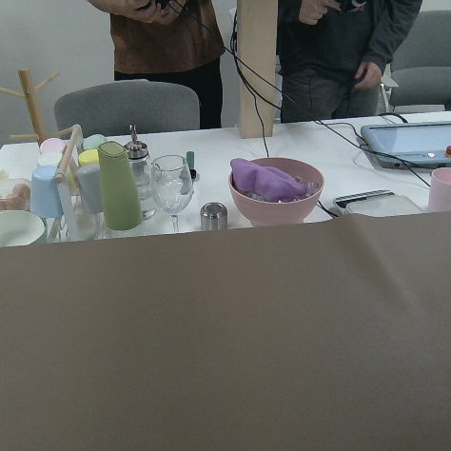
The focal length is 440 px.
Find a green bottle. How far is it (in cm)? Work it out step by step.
Location: (120, 190)
Opposite edges: (114, 142), (124, 229)
Size in pixels = sqrt((124 - 114)^2 + (229 - 142)^2) = 88 px
Real size ≈ 15.5 cm
Depth = focal length * real size / size in pixels = 440 * 15.5 / 88 = 77.5 cm
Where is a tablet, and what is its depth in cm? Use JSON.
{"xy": [420, 143], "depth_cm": 117.2}
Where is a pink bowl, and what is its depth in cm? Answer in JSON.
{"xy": [261, 213], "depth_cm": 86.1}
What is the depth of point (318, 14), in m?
1.252
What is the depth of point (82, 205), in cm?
87.4
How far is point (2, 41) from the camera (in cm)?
226.8
